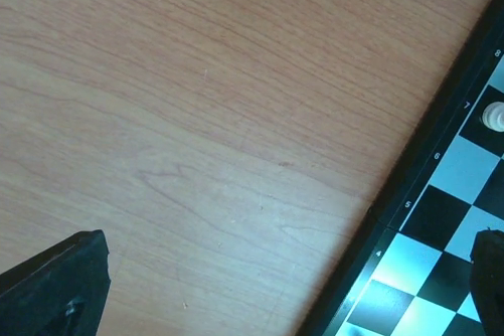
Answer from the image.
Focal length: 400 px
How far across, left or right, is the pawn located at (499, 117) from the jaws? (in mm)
right: 111
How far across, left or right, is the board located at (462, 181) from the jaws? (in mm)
right: 98
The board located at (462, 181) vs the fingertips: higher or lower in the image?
higher
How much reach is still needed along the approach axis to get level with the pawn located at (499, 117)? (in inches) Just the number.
4.6
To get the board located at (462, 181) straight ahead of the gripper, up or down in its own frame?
down
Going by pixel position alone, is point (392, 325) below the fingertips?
yes
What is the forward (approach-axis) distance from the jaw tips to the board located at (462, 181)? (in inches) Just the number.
4.5
